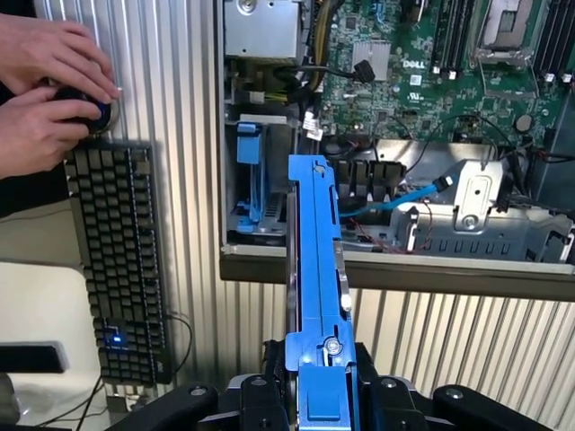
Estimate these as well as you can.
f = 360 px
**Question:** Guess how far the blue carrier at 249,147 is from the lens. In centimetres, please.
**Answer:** 34.9 centimetres

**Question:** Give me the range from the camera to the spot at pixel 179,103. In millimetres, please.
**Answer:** 493 millimetres

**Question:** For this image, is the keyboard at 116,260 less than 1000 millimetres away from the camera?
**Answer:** Yes

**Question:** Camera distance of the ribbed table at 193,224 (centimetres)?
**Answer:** 55.3 centimetres

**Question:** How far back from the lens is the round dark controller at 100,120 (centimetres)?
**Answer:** 48.0 centimetres

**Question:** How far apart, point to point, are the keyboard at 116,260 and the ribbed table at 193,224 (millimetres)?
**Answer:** 132 millimetres

